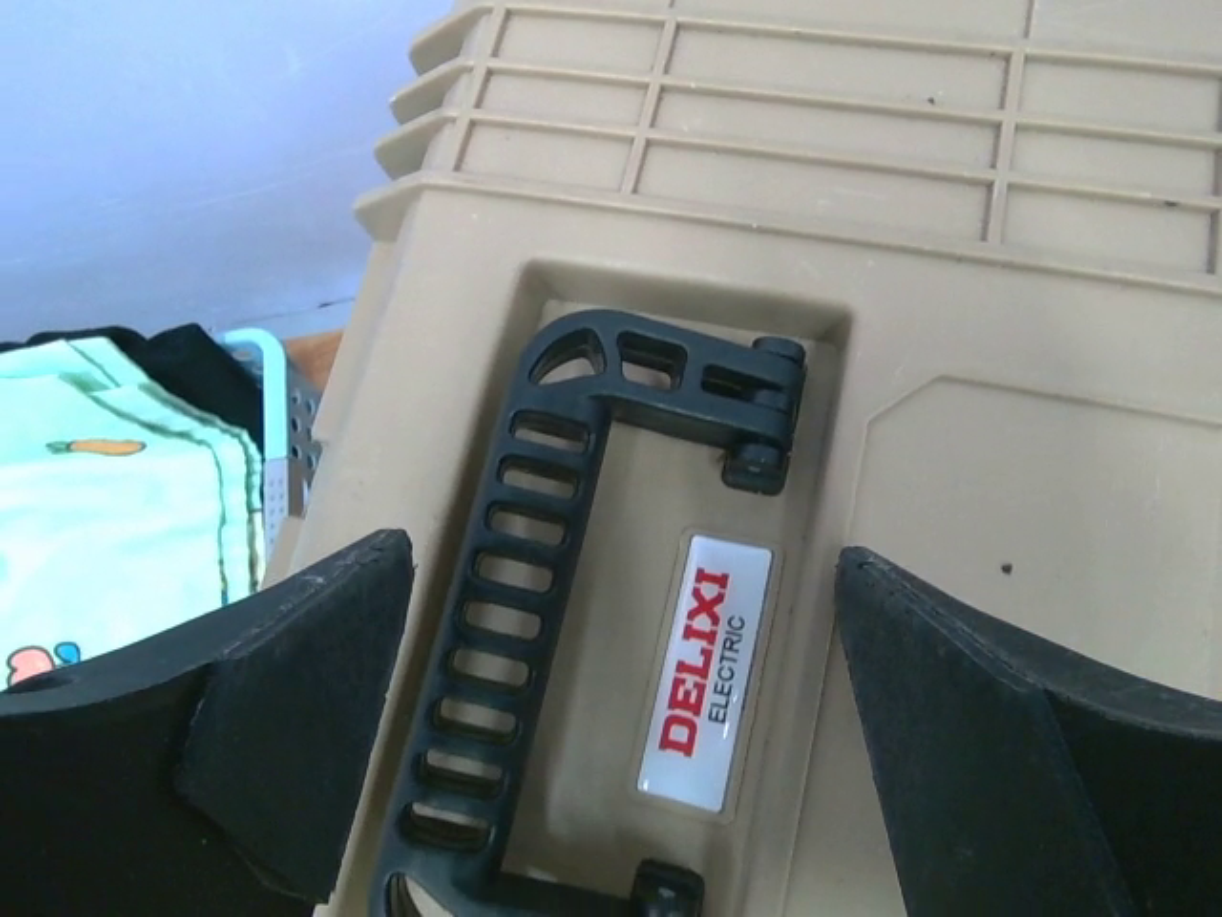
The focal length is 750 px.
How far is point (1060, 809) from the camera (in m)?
0.071
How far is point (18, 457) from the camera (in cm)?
38.1
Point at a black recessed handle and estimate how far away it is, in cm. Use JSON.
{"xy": [545, 614], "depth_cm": 15.3}
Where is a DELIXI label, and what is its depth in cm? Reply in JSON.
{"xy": [715, 669], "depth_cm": 15.7}
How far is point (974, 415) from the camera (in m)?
0.166
